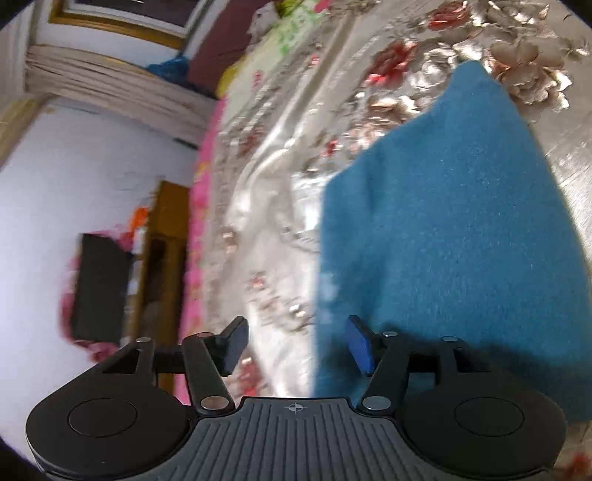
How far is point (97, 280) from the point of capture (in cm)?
123.0

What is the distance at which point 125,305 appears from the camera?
4.186ft

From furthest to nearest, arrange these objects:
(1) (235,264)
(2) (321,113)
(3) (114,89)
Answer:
1. (3) (114,89)
2. (1) (235,264)
3. (2) (321,113)

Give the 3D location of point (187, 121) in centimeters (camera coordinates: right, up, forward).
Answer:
(-86.1, 104.6, 182.8)

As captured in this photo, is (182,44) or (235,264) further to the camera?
(182,44)

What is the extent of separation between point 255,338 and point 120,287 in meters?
1.240

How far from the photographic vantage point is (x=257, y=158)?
564 millimetres

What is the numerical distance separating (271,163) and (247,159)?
0.577 ft

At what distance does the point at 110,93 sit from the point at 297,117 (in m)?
1.977

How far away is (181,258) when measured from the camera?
50.78 inches

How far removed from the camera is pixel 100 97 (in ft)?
4.744

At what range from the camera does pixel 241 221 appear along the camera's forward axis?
1.947 ft

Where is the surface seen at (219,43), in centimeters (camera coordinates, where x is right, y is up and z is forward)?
(-54.8, 148.0, 143.2)

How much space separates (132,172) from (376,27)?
187.6 cm

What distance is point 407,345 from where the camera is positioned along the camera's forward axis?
0.085m

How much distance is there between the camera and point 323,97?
0.456 metres

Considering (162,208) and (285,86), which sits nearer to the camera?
(285,86)

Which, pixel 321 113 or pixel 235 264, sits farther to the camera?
pixel 235 264

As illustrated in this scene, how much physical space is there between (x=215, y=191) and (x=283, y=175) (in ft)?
1.356

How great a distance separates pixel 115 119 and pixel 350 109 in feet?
7.038

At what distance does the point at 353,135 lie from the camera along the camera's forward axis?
0.373 meters

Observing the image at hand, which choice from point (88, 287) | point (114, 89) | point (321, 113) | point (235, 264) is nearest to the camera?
point (321, 113)

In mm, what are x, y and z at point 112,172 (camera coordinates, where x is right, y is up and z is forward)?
(-1313, 595, 1564)
